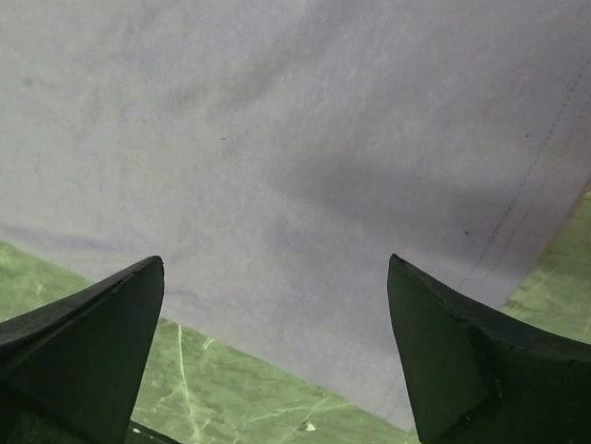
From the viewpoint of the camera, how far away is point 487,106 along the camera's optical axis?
15.5 centimetres

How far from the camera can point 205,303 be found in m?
0.242

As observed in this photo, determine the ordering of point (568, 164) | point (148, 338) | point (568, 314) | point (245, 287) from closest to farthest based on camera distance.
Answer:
point (148, 338), point (568, 164), point (568, 314), point (245, 287)

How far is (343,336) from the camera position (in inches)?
8.71

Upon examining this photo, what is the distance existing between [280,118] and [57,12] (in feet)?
0.394

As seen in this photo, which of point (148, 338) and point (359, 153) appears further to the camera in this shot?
point (359, 153)

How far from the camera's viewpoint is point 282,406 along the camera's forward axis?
0.849ft

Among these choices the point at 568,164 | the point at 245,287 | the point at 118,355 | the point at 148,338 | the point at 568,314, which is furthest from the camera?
the point at 245,287

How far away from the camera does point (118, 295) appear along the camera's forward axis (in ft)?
0.360

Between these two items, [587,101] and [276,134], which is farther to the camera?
[276,134]

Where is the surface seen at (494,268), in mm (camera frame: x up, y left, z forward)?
(-20, -87, 181)

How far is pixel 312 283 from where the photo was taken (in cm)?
21.3

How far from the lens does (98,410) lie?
0.325 ft

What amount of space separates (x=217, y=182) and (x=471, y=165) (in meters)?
0.116

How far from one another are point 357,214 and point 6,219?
0.229 meters

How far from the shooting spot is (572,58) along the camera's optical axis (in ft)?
0.463

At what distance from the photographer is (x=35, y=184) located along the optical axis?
0.797 feet

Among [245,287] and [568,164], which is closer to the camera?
[568,164]

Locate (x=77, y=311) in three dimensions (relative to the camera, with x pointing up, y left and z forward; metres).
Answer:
(-0.020, 0.049, 0.092)

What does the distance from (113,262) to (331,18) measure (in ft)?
0.614

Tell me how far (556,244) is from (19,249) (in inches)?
12.22

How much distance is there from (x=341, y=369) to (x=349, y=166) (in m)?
0.118

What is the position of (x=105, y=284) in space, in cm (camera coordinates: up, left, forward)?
(-1.7, 5.2, 11.2)
